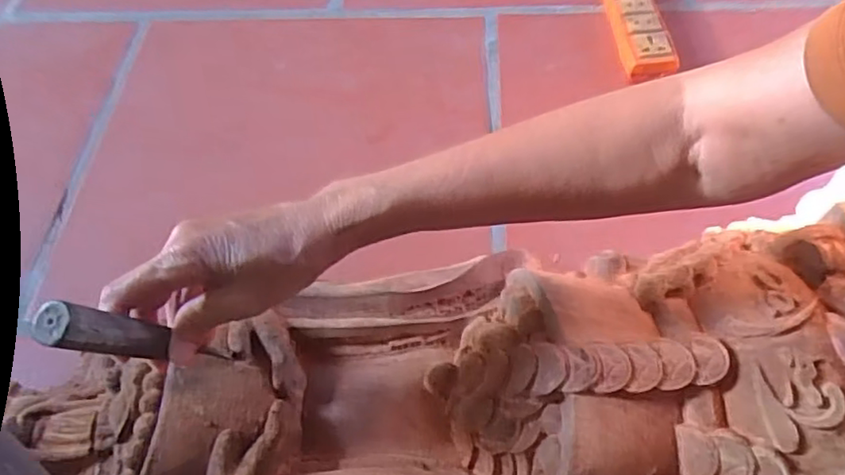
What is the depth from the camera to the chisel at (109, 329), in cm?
36.2
